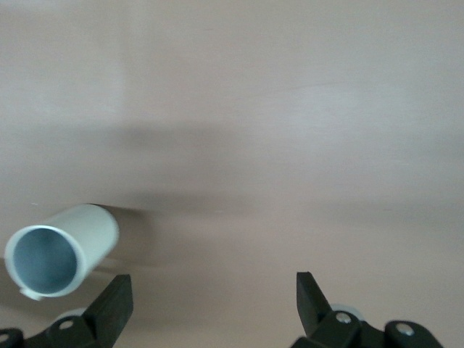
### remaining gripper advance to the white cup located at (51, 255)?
18.2 cm

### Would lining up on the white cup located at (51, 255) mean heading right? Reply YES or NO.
NO

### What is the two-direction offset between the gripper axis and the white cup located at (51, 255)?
left by 21.7 cm / down by 6.3 cm

